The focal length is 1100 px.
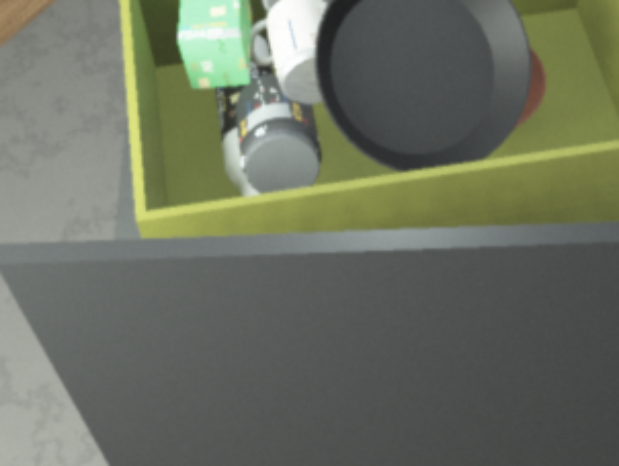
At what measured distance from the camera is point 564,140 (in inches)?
54.28

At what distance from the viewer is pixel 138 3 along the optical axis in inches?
53.78

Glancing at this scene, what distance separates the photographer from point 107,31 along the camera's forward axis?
8.133 ft

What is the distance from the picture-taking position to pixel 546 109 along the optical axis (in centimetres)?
140.7

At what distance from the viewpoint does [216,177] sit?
137.5 cm

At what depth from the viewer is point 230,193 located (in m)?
1.361
